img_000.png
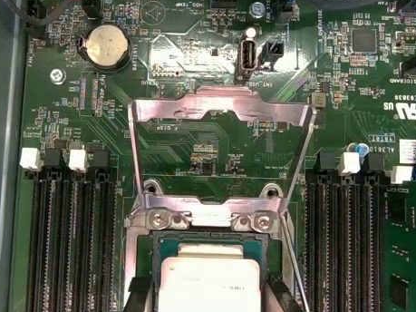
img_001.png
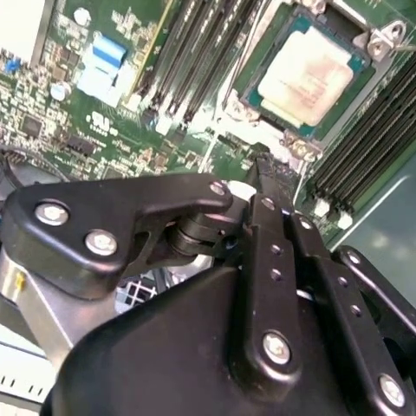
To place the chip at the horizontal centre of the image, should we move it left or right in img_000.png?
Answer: left
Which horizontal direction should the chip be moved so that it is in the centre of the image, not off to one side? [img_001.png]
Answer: left
